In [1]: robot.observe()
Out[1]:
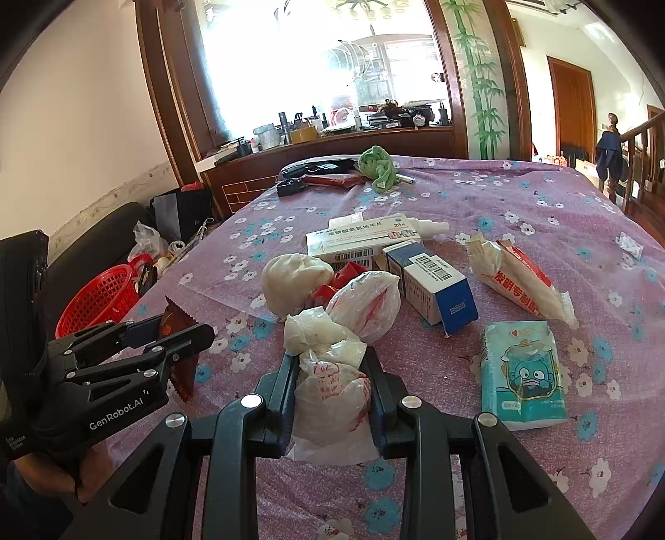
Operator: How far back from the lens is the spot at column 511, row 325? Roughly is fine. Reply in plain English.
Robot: Estimated at 15 cm.
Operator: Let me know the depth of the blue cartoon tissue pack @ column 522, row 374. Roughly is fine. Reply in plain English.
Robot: The camera is 11 cm from the blue cartoon tissue pack @ column 522, row 374.
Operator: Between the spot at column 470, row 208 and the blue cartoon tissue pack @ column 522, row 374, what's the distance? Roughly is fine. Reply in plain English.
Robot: Somewhere around 29 cm.
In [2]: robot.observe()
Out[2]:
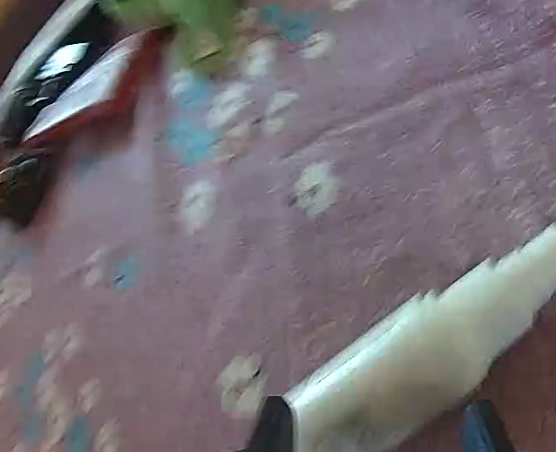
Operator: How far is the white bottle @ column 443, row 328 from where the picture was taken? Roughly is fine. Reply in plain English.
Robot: Close to 12 cm.
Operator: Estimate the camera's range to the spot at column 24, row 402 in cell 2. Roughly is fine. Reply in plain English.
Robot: Approximately 32 cm.
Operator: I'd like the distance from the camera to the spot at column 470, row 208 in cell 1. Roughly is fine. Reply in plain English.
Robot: The depth is 33 cm.
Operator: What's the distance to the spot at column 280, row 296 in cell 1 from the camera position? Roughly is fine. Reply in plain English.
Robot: 20 cm, roughly.
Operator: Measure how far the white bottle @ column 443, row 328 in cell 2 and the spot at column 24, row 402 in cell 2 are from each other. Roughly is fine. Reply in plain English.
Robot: It comes to 31 cm.
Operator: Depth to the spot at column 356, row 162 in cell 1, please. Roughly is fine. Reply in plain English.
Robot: It's roughly 63 cm from the lens.
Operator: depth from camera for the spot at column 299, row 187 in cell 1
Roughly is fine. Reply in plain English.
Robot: The depth is 56 cm.
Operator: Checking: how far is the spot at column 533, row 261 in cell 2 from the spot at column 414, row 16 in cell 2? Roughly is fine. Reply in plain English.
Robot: Best guess: 13 cm.
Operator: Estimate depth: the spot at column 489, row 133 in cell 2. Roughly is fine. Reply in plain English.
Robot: 16 cm.
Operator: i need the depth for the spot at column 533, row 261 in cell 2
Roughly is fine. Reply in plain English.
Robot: About 12 cm from the camera.
